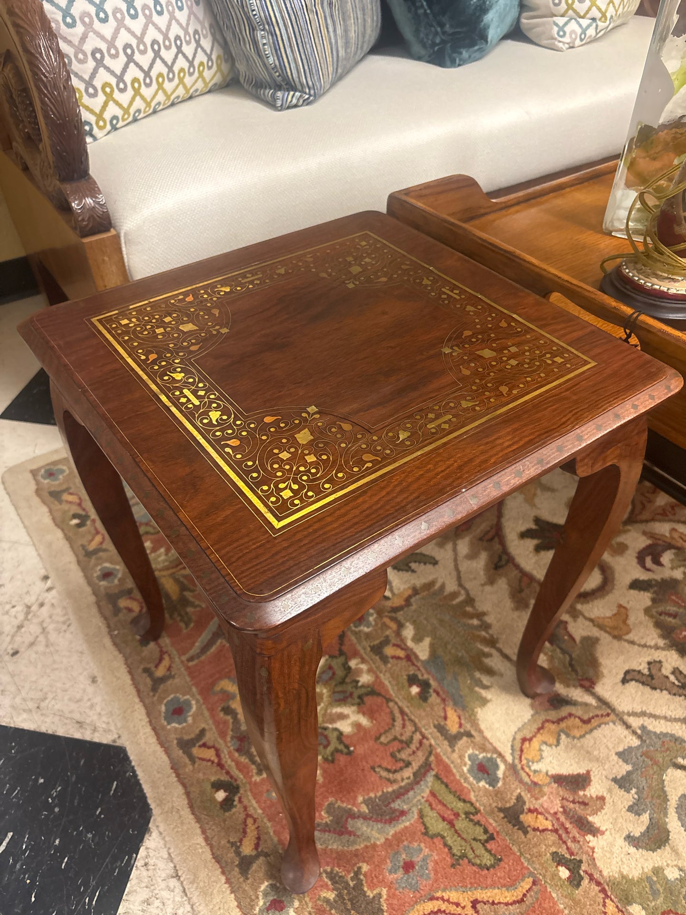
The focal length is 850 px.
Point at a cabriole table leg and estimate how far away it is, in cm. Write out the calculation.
Pixel: (294, 711)
Endpoints: (286, 884), (305, 612)
Span in pixels = √((305 - 286)² + (884 - 612)²) = 273 px
True span ≈ 32.5 cm
Distance = focal length · true span / span in pixels = 850 · 32.5 / 273 = 101.2 cm
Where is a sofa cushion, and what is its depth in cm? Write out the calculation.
Pixel: (360, 145)
Endpoints: (108, 204), (638, 80)
Span in pixels = √((638 - 108)² + (204 - 80)²) = 544 px
True span ≈ 125.6 cm
Distance = focal length · true span / span in pixels = 850 · 125.6 / 544 = 196.2 cm
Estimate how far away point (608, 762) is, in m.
1.479
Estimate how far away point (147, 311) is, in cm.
132.1
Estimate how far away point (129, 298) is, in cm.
135.0
